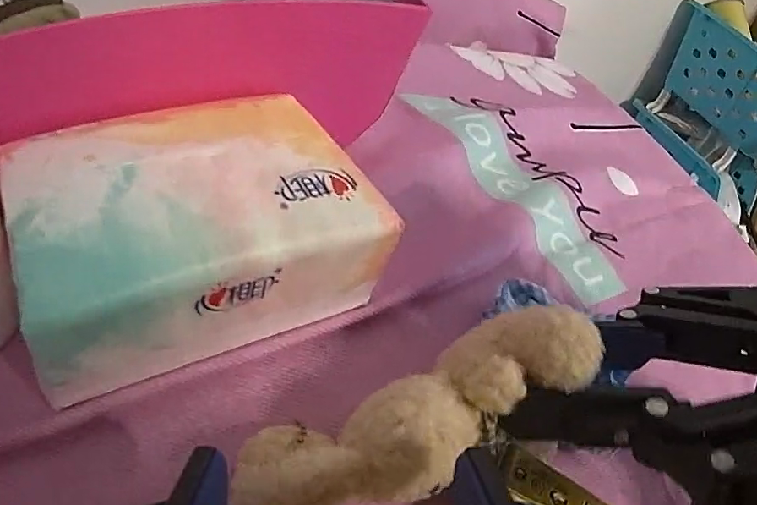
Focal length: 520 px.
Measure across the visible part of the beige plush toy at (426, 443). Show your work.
Physical size ≈ 3.3 cm
Edge pixels: (396, 382), (447, 487)
Size in the image = √((447 - 396)² + (487 - 382)²) = 117 px
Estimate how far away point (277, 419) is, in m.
0.178
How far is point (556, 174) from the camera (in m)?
0.311
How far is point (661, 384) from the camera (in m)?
0.238
